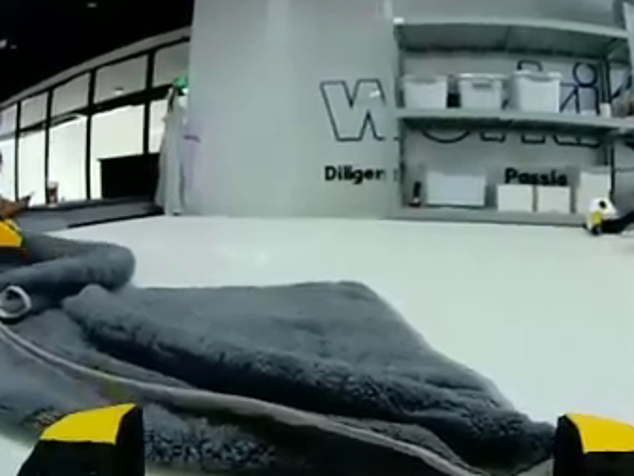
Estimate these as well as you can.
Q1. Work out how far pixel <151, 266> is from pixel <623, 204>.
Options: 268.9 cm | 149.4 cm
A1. 268.9 cm

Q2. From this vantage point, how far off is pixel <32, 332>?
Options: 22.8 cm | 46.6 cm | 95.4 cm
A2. 22.8 cm

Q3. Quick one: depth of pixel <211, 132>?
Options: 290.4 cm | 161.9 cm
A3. 290.4 cm

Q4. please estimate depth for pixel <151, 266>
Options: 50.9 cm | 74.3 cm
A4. 50.9 cm

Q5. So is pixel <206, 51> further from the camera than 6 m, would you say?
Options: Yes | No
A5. No

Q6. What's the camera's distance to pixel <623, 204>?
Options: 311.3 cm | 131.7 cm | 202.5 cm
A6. 202.5 cm

